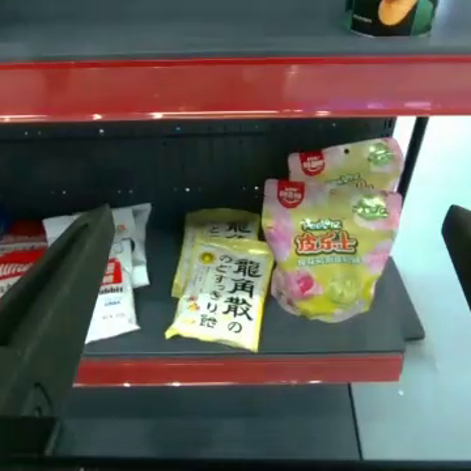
The width across the yellow packet at (225, 295) works out to 12.0 centimetres.
